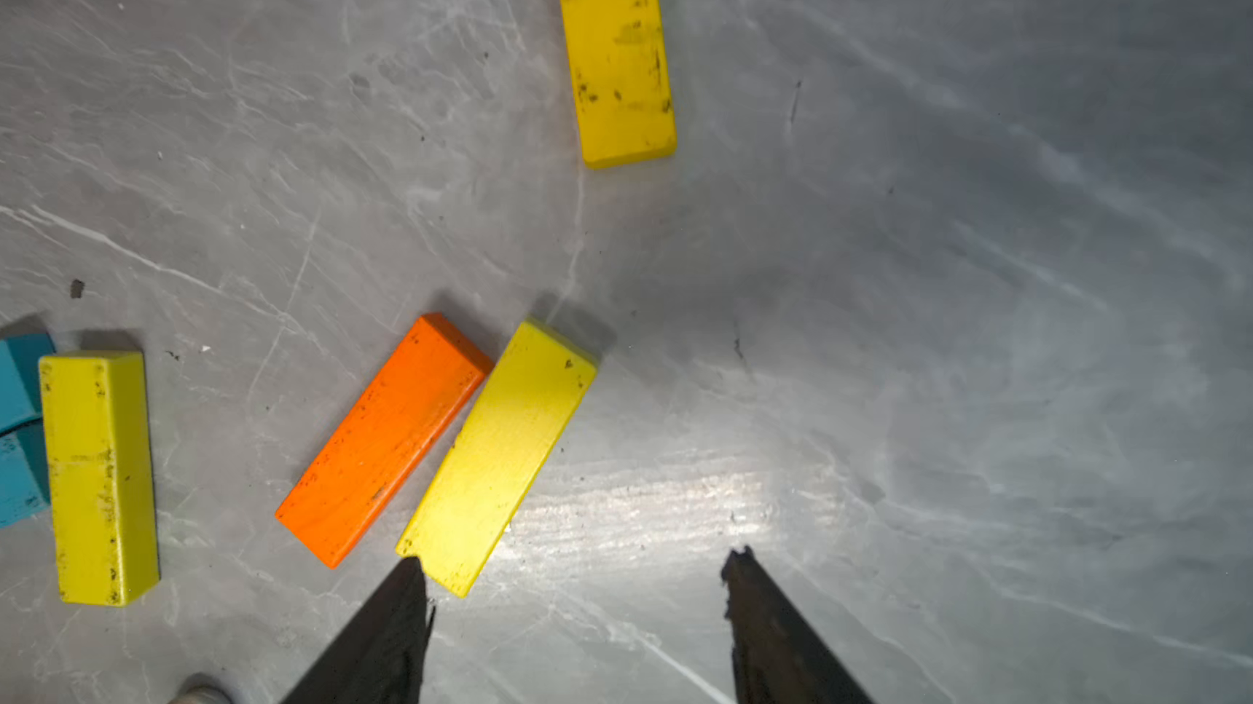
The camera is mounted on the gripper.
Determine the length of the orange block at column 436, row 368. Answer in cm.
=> 9.2cm
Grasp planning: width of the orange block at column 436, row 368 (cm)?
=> 2.9cm
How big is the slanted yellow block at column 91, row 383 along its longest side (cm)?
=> 9.0cm
